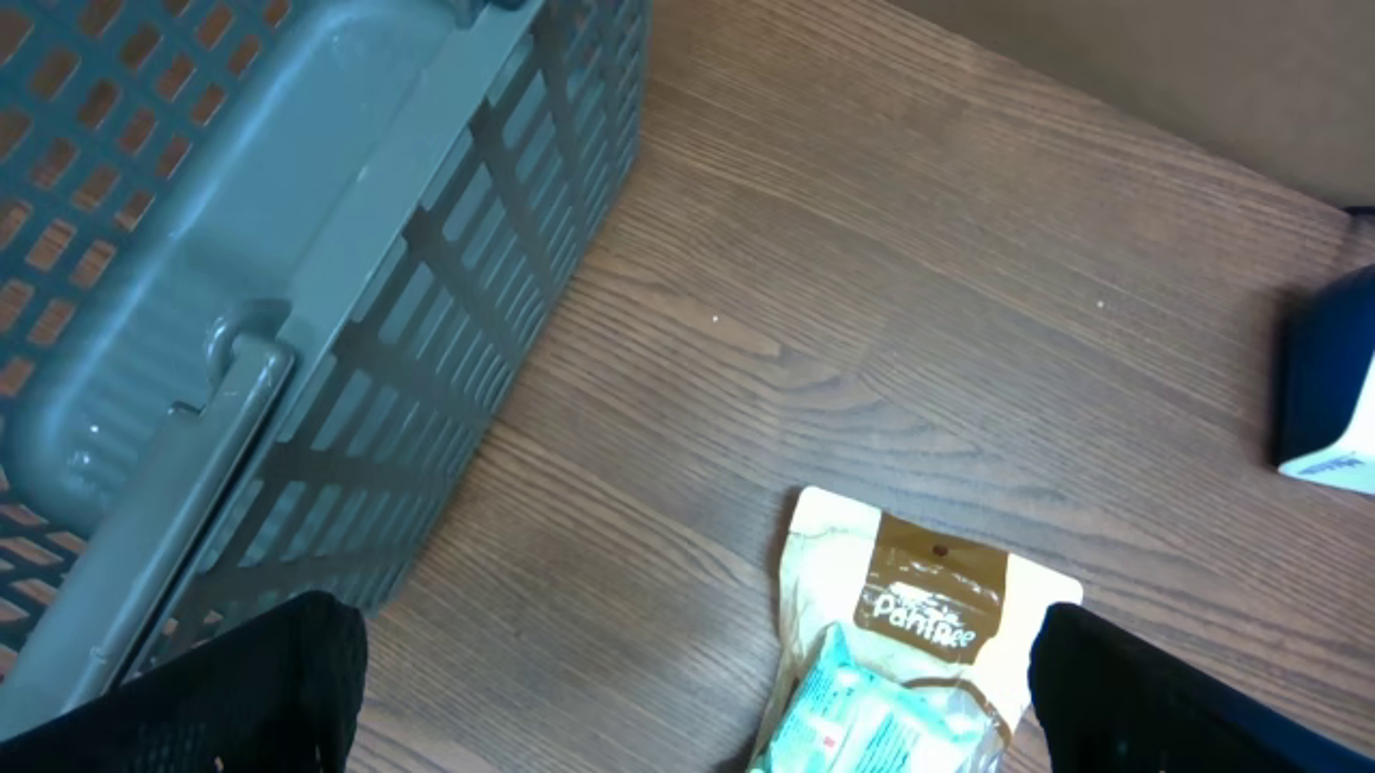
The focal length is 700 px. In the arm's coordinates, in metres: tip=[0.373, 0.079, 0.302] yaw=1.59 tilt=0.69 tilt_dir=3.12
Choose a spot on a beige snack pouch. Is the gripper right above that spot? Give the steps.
Beige snack pouch: pixel (933, 602)
Where the gripper would land: (669, 572)
Gap right in the picture ≈ 0.134 m
Gap up in the picture ≈ -0.013 m
Picture right, in the arm's axes = (cos(yaw), sin(yaw)) = (cos(1.59), sin(1.59)) = (-0.019, 1.000)
Picture up, in the arm's axes = (-sin(yaw), cos(yaw)) = (-1.000, -0.019)
Move = gap right * picture right + gap up * picture up = 0.134 * (-0.019, 1.000) + (-0.013) * (-1.000, -0.019) = (0.010, 0.134) m
New position = tip + move = (0.373, 0.079) + (0.010, 0.134) = (0.383, 0.213) m
Length of the move = sqrt(0.010^2 + 0.134^2) = 0.134 m
Lined up (within 0.02 m)? 0.134 >= 0.02, so no
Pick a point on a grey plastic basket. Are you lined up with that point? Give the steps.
Grey plastic basket: pixel (312, 179)
Where the gripper would land: (669, 572)
Gap right in the picture ≈ -0.225 m
Gap up in the picture ≈ 0.232 m
Picture right, in the arm's axes = (cos(yaw), sin(yaw)) = (cos(1.59), sin(1.59)) = (-0.019, 1.000)
Picture up, in the arm's axes = (-sin(yaw), cos(yaw)) = (-1.000, -0.019)
Move = gap right * picture right + gap up * picture up = -0.225 * (-0.019, 1.000) + 0.232 * (-1.000, -0.019) = (-0.228, -0.229) m
New position = tip + move = (0.373, 0.079) + (-0.228, -0.229) = (0.145, -0.150) m
Length of the move = sqrt((-0.228)^2 + (-0.229)^2) = 0.323 m
Lined up (within 0.02 m)? 0.323 >= 0.02, so no
